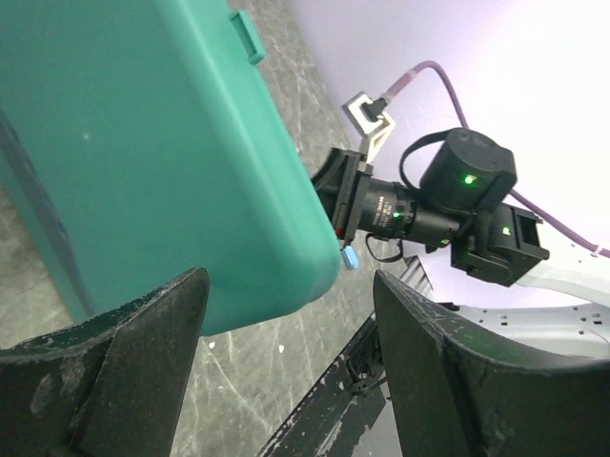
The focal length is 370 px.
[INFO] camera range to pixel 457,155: 0.318 m.
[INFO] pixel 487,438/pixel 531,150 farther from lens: Pixel 531,150.
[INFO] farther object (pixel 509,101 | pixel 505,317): Pixel 509,101.
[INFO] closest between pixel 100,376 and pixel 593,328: Pixel 100,376.
